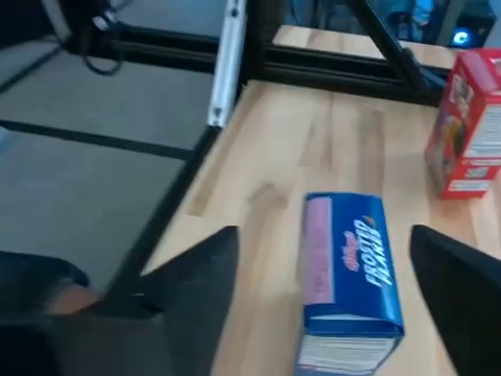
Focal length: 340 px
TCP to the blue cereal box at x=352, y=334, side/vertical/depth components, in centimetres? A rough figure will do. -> Right: 1 cm, down: 5 cm, forward: 1 cm
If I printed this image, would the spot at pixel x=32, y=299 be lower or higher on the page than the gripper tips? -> Lower
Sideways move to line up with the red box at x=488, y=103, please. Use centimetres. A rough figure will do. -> Right: 13 cm
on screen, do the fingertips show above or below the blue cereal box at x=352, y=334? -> Above
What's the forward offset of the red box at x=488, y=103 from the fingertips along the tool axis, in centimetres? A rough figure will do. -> 17 cm
